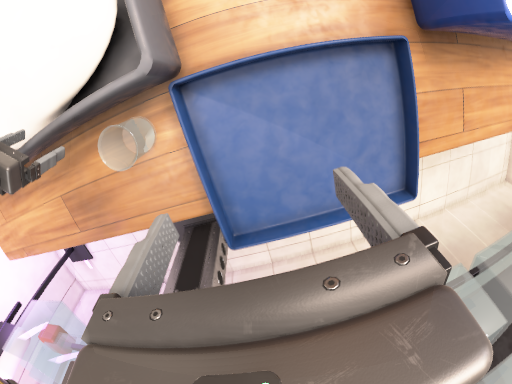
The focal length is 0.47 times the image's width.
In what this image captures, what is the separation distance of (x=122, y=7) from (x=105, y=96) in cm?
25.1

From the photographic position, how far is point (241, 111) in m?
0.469

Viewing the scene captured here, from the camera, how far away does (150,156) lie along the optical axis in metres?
0.510

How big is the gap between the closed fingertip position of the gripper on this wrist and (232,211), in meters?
0.424

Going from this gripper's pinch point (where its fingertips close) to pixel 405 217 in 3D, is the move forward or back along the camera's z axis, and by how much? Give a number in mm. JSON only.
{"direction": "back", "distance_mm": 68}

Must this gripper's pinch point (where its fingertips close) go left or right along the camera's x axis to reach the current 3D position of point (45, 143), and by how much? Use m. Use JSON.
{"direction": "left", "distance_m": 0.467}

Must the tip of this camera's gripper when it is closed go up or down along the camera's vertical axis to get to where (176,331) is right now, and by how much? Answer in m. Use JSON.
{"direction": "down", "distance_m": 0.029}

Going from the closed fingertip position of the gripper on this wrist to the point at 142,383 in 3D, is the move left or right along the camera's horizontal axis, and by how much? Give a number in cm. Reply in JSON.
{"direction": "left", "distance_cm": 2.4}

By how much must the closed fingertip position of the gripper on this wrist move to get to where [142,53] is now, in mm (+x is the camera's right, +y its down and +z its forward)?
(-156, -203, 117)

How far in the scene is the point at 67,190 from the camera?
535 mm

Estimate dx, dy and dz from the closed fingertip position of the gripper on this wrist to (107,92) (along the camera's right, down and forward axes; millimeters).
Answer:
(-220, -158, 136)

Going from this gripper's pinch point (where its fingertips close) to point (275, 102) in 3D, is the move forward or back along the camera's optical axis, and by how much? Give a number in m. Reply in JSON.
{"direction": "forward", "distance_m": 0.311}

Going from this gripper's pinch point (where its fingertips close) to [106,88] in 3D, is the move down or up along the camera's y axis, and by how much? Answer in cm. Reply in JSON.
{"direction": "up", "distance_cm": 16.4}

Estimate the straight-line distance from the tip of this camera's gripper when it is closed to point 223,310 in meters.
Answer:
0.098

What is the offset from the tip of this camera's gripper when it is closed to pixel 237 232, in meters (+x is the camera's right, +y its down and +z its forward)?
(-0.044, 0.095, 0.447)

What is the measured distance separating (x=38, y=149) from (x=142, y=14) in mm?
407

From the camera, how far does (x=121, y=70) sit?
1.321 feet

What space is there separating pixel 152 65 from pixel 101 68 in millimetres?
236

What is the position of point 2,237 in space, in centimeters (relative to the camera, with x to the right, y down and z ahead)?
(-112.5, 20.2, 61.0)

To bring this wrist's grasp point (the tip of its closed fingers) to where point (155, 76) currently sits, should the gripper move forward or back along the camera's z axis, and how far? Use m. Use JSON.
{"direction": "forward", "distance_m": 0.175}
